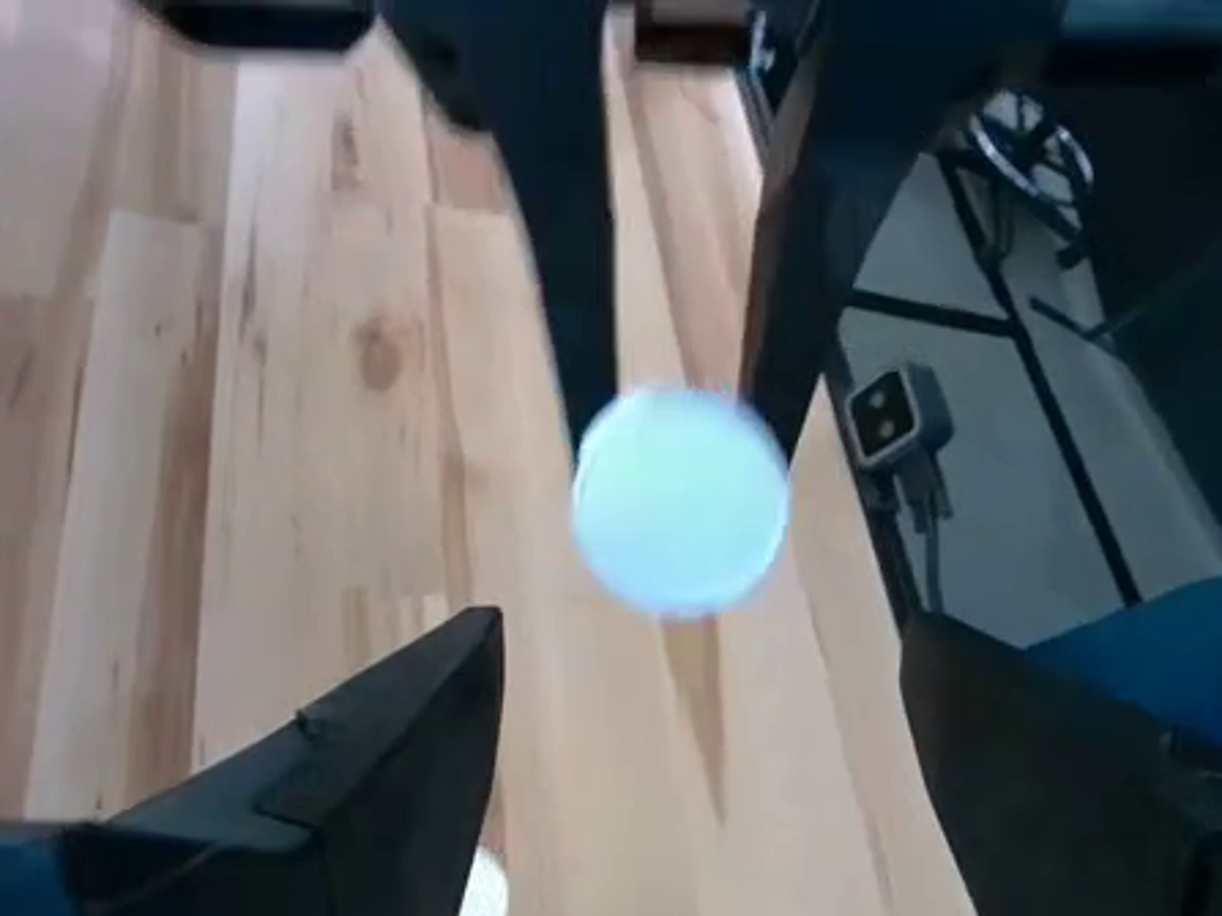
The white cap at (679, 479) has a width of 26 millimetres.
From where the picture was taken, the white cap at (679, 479) is about 106 millimetres away.
